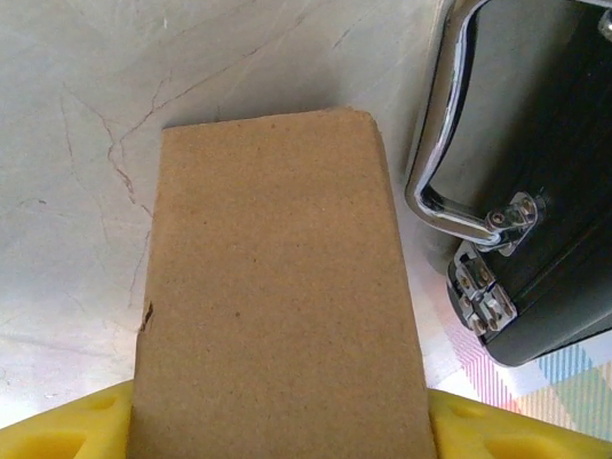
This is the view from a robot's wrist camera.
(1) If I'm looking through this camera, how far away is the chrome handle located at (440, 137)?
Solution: It's 13.3 centimeters away.
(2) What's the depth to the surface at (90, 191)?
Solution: About 11.6 centimeters.
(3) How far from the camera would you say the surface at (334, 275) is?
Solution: Looks like 7.9 centimeters.
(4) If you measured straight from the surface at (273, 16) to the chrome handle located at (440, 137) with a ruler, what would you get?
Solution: Somewhere around 6.3 centimeters.
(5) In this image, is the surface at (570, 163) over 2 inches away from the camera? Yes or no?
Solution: yes
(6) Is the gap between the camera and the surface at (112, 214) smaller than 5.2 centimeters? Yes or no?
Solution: no
